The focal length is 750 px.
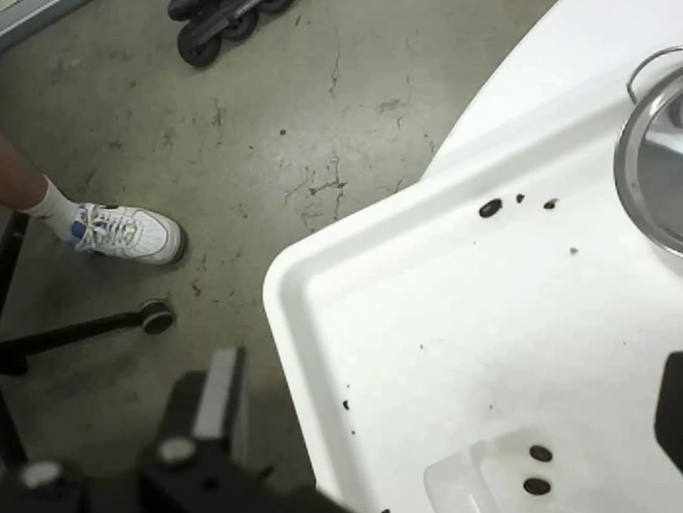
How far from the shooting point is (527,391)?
0.415 metres

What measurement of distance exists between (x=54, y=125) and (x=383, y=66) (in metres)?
0.814

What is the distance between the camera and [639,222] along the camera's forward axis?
0.345 m

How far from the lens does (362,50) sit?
1.436 m

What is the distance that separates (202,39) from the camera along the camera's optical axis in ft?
5.043

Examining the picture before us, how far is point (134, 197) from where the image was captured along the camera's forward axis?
160.2 centimetres

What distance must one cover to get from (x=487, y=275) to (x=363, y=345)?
8.7 centimetres

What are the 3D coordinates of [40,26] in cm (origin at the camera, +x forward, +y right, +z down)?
(185.3, -74.3, -56.6)

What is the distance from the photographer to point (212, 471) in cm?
10.8

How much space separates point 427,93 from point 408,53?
0.090m

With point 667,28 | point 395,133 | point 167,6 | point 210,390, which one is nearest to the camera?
point 210,390

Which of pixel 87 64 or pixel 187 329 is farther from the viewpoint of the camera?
pixel 87 64

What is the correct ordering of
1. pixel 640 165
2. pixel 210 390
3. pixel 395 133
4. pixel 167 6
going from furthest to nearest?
pixel 167 6, pixel 395 133, pixel 640 165, pixel 210 390

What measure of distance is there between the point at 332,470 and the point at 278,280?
0.397 ft

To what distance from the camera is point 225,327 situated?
4.729 ft

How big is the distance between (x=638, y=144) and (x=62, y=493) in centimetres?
31.7

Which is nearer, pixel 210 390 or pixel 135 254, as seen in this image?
pixel 210 390

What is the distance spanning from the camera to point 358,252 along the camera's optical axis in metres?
0.470

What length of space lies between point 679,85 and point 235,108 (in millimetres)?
1263

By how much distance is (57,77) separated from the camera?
5.790ft

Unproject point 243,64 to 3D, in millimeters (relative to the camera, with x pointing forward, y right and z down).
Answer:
(1551, -201, -392)

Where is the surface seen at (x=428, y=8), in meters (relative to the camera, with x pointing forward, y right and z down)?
(1.394, 0.156, -0.447)

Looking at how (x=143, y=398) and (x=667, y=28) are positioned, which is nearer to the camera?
(x=667, y=28)
